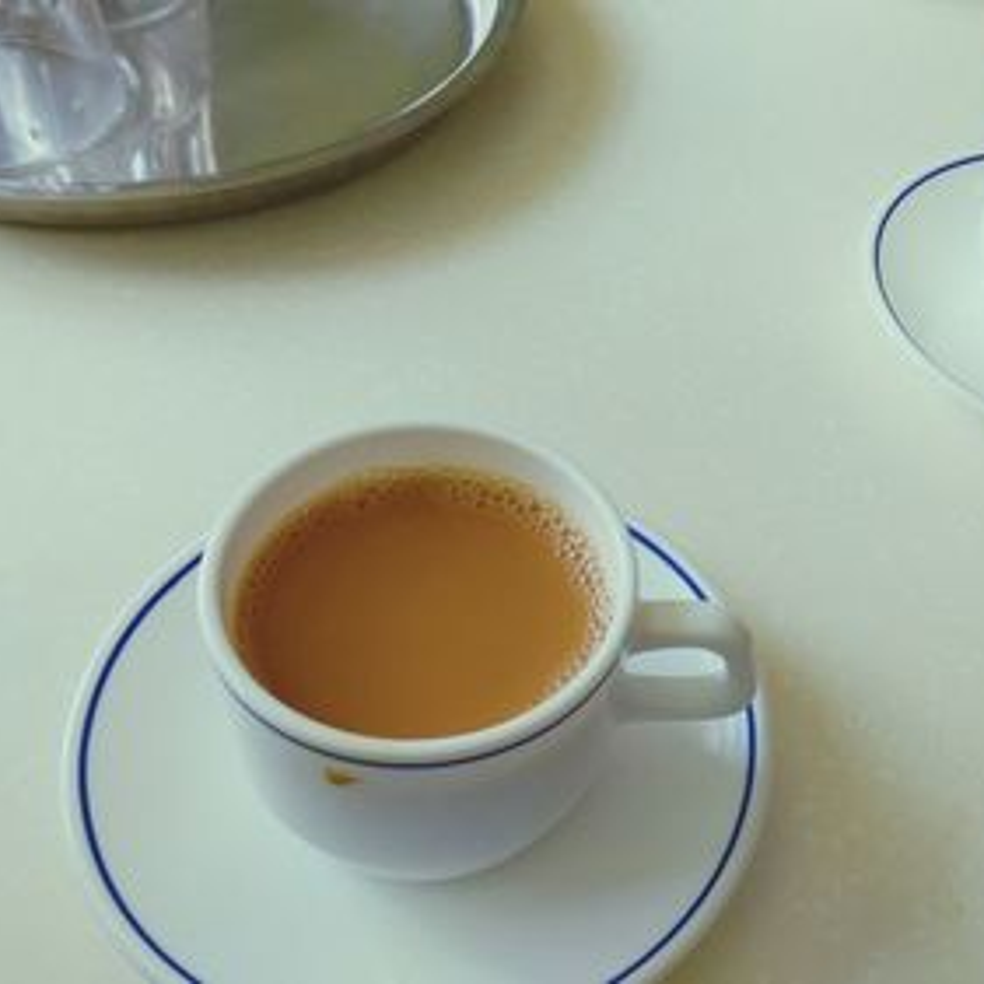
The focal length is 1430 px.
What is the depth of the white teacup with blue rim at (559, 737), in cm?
37.6
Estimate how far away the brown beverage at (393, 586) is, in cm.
40.3
